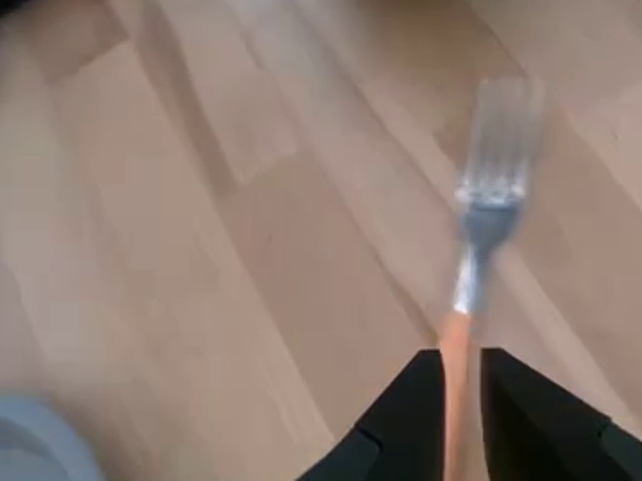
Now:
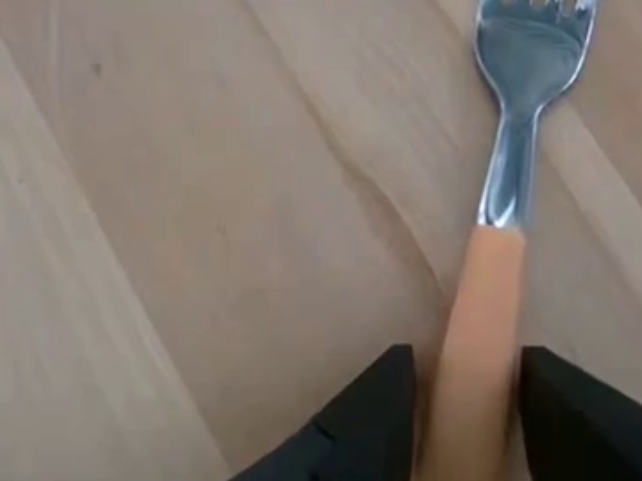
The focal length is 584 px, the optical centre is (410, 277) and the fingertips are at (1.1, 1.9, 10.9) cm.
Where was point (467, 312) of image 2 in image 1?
[445, 356]
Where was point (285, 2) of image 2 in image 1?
[363, 200]
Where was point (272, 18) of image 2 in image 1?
[357, 209]
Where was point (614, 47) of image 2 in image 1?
[538, 214]
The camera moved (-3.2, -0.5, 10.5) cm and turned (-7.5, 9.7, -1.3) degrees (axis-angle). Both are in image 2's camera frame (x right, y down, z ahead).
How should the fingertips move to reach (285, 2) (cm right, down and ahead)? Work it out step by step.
In image 1: (363, 200)
Lens distortion: small
With the camera's turn undone = (363, 200) rotated by (7.5, -9.7, 1.3) degrees = (261, 114)
Shift in y = 114 - 2 = 112 px
Pixels from centre = 114 - 277 = -163 px
Depth = (focal length × move down - pixels from centre × move ahead) / shift = (584 × (-0.5) - (-163) × 10.5) / 112 = (-292 - (-1711.5)) / 112 = 1419.5 / 112 = 12.7 cm
Right of the camera = (x - centre x) × depth / focal length = (285 - 410) × 12.7 / 584 = -2.7 cm
Down from the camera = (y - centre y) × depth / focal length = (2 - 277) × 12.7 / 584 = -6.0 cm
Offset = (right, down, depth) - fingertips = (-2.7, -6.0, 12.7) - (1.1, 1.9, 10.9) = (-3.8, -7.9, 1.8) cm
Is that point where the fingertips would close? no
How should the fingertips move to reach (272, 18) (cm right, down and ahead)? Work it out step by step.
In image 1: (357, 209)
Lens distortion: small
With the camera's turn undone = (357, 209) rotated by (7.5, -9.7, 1.3) degrees = (255, 124)
Shift in y = 124 - 18 = 106 px
Pixels from centre = 124 - 277 = -153 px
Depth = (focal length × move down - pixels from centre × move ahead) / shift = (584 × (-0.5) - (-153) × 10.5) / 106 = (-292 - (-1606.5)) / 106 = 1314.5 / 106 = 12.4 cm
Right of the camera = (x - centre x) × depth / focal length = (272 - 410) × 12.4 / 584 = -2.9 cm
Down from the camera = (y - centre y) × depth / focal length = (18 - 277) × 12.4 / 584 = -5.5 cm
Offset = (right, down, depth) - fingertips = (-2.9, -5.5, 12.4) - (1.1, 1.9, 10.9) = (-4.0, -7.4, 1.5) cm
Is that point where the fingertips would close? no
